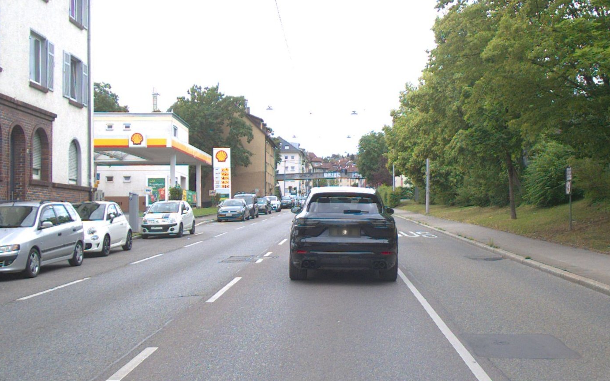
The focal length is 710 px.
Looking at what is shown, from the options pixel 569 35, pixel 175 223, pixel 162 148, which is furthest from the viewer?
pixel 162 148

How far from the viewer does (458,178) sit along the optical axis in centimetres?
5396

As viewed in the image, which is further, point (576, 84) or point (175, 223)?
point (175, 223)

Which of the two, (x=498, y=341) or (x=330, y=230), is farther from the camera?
(x=330, y=230)

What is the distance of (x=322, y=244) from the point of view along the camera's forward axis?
11946mm

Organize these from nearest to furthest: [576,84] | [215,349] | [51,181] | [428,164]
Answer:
[215,349] → [576,84] → [51,181] → [428,164]

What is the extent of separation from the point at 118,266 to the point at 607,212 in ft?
55.3

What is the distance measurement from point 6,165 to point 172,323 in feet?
53.1

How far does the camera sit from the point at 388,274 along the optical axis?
12.3 m

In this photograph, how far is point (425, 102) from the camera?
139 ft

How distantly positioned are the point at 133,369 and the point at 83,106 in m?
24.8

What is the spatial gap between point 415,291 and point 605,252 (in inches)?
291

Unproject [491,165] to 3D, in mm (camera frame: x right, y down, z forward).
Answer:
(10350, -1317, 38885)

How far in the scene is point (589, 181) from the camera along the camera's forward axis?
91.5 feet

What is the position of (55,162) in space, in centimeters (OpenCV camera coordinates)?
(-911, -98, 2693)

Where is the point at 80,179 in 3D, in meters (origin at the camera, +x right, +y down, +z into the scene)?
(-9.07, -0.41, 29.61)

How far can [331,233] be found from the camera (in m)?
11.6

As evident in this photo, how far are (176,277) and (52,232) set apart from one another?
3.63 m

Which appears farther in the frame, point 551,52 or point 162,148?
point 162,148

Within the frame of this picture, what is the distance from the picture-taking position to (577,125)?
2458cm

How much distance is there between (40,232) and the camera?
1545 cm

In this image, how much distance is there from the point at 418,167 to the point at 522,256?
40.6 m

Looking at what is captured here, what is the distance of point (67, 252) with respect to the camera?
16662 mm
